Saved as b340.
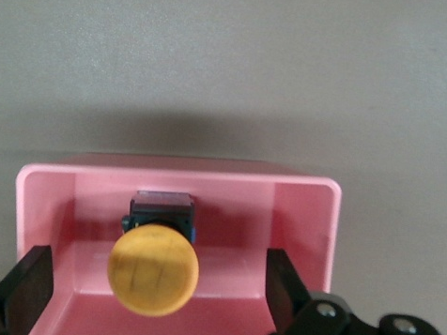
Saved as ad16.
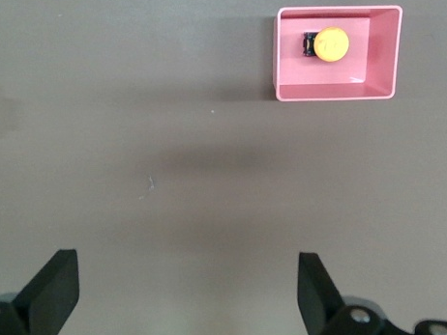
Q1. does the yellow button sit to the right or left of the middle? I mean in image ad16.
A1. right

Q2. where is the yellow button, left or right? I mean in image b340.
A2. left

